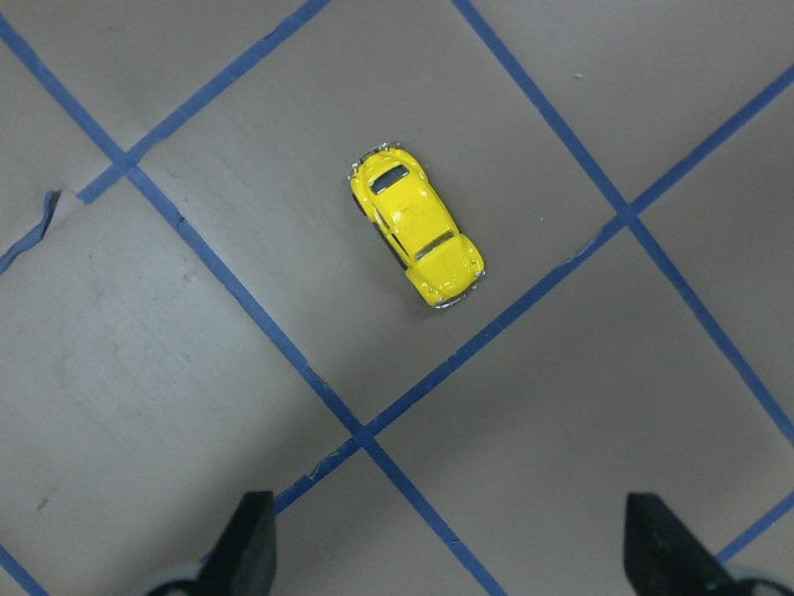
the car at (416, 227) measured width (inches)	1.7
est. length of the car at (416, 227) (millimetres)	108
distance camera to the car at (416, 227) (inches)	13.9
